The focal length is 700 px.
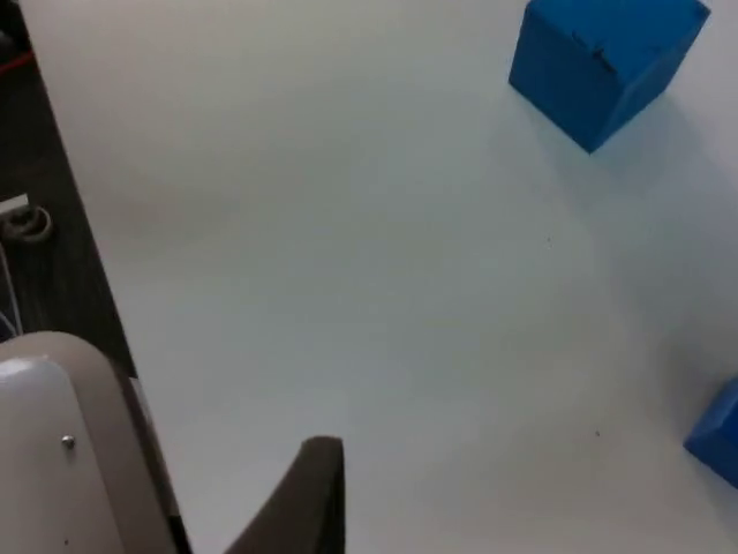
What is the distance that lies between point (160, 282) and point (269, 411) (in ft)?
0.224

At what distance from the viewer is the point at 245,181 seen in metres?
0.292

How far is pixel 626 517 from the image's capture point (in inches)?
9.63

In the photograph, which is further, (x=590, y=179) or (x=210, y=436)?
(x=590, y=179)

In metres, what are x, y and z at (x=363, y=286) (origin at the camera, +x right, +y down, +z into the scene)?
(-0.002, -0.004, 0.276)

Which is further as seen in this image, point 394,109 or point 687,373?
point 394,109

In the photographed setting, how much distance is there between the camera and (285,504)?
0.297 feet

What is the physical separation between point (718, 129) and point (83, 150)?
0.267m

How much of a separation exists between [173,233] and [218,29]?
10.0cm

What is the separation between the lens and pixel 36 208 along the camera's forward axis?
95.9 centimetres

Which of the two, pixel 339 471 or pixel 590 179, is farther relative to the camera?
pixel 590 179

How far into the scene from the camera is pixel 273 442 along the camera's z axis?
255 mm

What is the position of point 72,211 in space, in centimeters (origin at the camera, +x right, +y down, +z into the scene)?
(-41.2, -11.9, 98.9)

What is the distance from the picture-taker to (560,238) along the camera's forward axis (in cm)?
28.2

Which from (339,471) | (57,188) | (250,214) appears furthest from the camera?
(57,188)

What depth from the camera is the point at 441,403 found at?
25.9 cm

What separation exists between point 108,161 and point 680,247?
235 millimetres

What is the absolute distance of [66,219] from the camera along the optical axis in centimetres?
98.4

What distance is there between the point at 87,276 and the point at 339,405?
0.791 meters

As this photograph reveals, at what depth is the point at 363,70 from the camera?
309 millimetres

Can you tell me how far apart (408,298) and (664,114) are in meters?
0.137

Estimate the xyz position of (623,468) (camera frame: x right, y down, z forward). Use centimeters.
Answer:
(9.0, 6.1, 25.1)

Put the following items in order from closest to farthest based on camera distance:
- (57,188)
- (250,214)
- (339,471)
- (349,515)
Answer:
(339,471)
(349,515)
(250,214)
(57,188)
